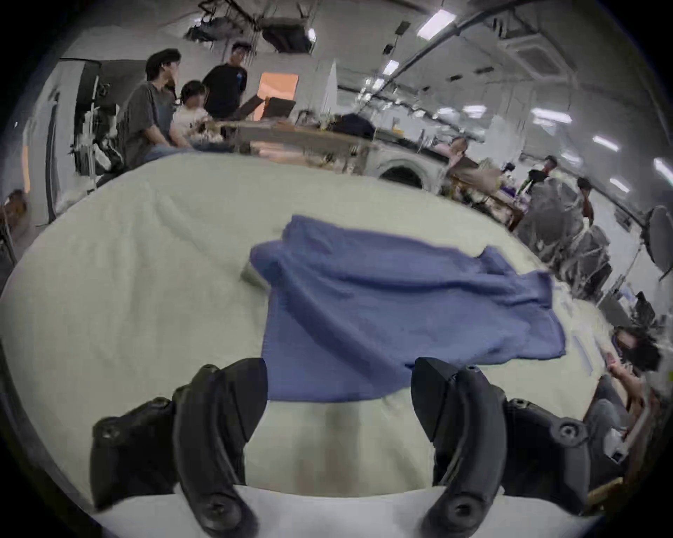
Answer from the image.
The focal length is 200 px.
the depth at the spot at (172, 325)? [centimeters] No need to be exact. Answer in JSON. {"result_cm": 14}
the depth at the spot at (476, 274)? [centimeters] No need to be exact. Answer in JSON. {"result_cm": 30}
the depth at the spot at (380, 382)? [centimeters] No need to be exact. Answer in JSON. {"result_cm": 15}
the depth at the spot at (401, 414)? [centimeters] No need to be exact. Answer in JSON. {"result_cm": 13}
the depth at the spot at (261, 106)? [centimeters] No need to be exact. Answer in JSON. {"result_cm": 96}
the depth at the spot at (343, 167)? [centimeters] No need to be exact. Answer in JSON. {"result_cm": 125}
